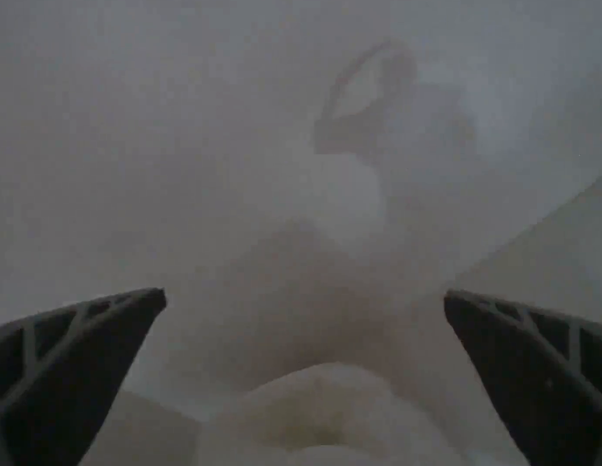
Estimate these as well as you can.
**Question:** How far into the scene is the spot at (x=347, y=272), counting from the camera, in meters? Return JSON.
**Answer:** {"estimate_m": 0.617}

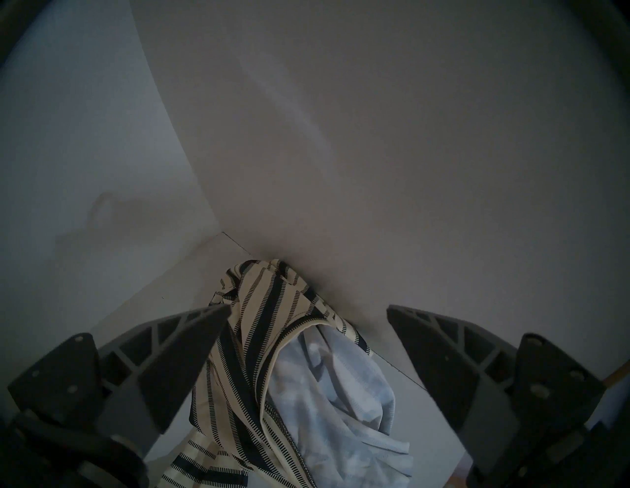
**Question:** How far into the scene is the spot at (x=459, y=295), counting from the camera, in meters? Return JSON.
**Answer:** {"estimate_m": 0.150}

